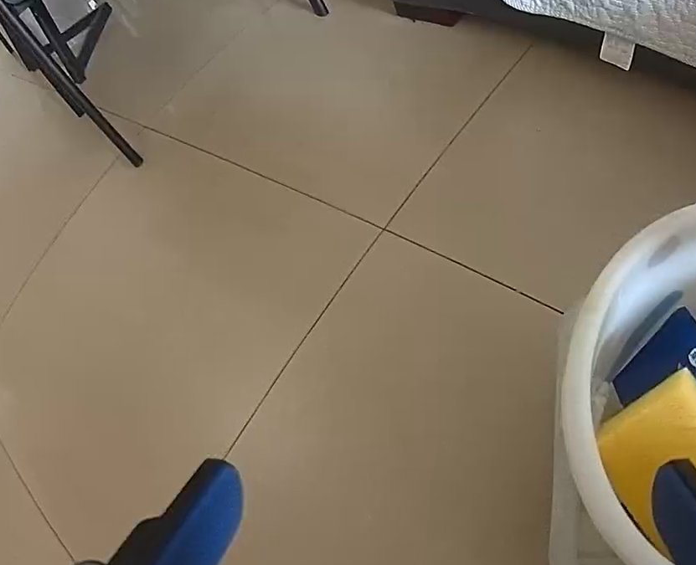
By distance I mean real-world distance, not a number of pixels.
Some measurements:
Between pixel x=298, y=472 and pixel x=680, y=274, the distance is 0.41 m.
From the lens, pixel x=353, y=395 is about 0.53 m away.
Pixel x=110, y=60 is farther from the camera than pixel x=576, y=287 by 0.65 m.
